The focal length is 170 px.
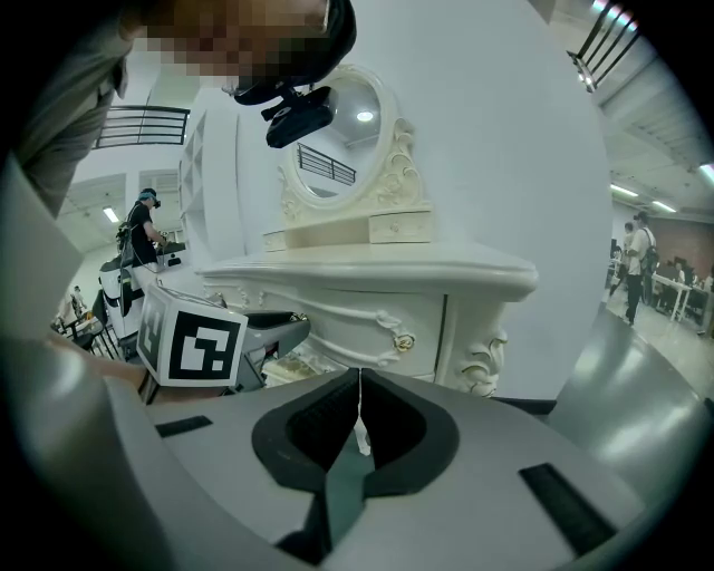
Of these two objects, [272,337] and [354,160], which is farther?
[354,160]

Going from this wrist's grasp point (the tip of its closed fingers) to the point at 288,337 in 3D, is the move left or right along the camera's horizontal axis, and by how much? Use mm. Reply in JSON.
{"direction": "left", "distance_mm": 84}

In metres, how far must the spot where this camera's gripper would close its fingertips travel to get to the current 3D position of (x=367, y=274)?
0.093

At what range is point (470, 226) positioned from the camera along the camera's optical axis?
1.456ft

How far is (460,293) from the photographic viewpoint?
0.469 feet

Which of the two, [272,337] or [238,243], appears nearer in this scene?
[272,337]

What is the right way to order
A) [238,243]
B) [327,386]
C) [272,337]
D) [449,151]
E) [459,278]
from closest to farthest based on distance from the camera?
[327,386] < [459,278] < [272,337] < [449,151] < [238,243]

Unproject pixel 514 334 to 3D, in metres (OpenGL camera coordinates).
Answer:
(0.507, -0.152, -0.431)

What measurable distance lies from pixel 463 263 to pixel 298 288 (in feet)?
0.722

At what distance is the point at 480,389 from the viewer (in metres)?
0.166

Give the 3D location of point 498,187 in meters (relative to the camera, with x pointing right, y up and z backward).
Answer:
(0.404, 0.292, -0.373)

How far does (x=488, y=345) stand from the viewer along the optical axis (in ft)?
0.508

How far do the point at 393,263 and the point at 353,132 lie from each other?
2.250 feet

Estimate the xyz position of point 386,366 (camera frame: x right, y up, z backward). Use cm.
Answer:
(3.4, -10.2, -20.5)

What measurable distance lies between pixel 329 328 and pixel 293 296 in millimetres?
82

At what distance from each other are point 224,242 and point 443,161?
1242mm

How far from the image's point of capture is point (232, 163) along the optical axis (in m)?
0.828

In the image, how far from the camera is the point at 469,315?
0.158 m

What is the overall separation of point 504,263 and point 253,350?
0.839ft

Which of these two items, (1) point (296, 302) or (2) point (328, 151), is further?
(2) point (328, 151)

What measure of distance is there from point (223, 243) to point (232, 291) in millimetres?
805

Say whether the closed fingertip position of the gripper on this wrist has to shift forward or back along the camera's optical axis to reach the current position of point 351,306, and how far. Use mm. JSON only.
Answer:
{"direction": "forward", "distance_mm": 101}

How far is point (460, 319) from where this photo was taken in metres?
0.165

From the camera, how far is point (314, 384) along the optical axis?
0.084 m

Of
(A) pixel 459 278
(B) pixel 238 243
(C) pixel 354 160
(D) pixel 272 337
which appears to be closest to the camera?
(A) pixel 459 278

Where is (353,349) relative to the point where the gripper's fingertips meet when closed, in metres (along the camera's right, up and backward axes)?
(-0.002, -0.033, -0.121)

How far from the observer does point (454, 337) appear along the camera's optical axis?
0.569ft
